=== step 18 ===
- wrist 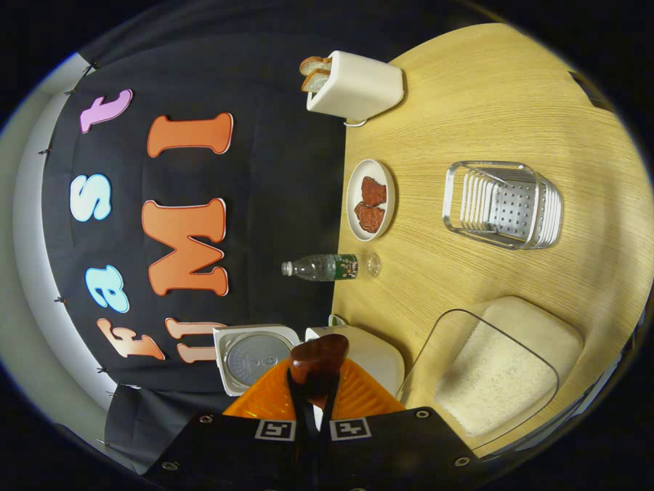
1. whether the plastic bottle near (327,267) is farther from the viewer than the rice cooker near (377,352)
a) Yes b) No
a) Yes
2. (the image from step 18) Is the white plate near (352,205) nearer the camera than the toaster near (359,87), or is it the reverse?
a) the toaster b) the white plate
a) the toaster
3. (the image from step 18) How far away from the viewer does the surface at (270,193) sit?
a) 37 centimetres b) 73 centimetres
b) 73 centimetres
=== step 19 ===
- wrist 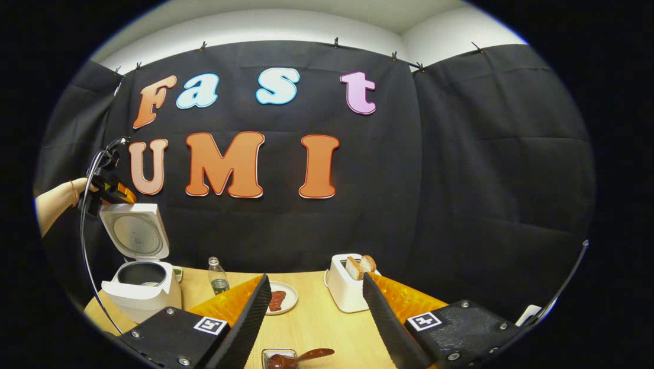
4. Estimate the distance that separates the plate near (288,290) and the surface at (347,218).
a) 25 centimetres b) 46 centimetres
b) 46 centimetres
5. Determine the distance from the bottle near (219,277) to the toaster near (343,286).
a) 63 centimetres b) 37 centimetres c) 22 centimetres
b) 37 centimetres
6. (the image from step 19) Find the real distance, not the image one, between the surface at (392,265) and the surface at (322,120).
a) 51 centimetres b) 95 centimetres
b) 95 centimetres
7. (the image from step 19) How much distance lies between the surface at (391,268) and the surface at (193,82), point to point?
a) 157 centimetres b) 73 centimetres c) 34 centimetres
a) 157 centimetres
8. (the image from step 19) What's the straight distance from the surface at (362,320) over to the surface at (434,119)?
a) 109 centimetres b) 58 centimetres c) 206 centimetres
a) 109 centimetres
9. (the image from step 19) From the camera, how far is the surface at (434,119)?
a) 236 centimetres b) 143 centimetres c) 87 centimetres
c) 87 centimetres
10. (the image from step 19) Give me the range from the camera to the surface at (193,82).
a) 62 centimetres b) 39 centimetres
a) 62 centimetres
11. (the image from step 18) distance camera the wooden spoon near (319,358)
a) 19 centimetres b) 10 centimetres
b) 10 centimetres
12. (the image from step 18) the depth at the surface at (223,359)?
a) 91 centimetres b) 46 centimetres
b) 46 centimetres
